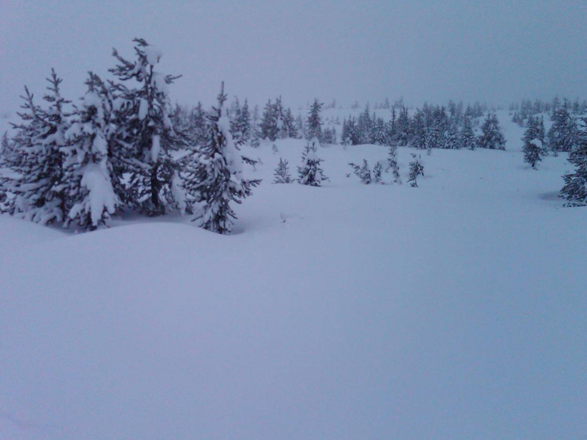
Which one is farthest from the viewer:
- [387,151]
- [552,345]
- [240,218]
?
[387,151]

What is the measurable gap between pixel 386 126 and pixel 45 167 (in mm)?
72652

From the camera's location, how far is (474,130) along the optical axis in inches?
3101

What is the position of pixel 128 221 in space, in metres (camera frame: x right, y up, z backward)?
(-8.49, -0.07, -15.26)

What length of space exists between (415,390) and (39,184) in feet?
58.3

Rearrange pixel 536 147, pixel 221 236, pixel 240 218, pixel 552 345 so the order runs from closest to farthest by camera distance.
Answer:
pixel 552 345 → pixel 221 236 → pixel 240 218 → pixel 536 147

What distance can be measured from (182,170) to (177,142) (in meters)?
1.97

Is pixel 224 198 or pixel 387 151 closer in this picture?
pixel 224 198

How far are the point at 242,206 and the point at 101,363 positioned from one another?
1329 cm

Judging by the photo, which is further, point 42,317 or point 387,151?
point 387,151

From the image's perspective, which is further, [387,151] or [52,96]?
[387,151]

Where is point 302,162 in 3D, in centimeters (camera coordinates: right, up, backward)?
(87, 550, -2849)

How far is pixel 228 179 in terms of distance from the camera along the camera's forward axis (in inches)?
522

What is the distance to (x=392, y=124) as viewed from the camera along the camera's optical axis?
70.2 metres

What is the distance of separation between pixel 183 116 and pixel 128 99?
6325 centimetres

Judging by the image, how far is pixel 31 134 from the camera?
14.6 metres

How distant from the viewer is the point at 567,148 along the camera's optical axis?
54.3 m

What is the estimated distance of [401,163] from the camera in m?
40.8

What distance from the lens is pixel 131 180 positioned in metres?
15.7

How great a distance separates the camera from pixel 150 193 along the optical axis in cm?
1681

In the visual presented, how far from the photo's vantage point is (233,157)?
42.7ft

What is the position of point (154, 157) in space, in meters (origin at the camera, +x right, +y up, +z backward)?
(-7.10, 3.21, -15.13)

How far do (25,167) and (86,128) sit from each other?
15.4 feet
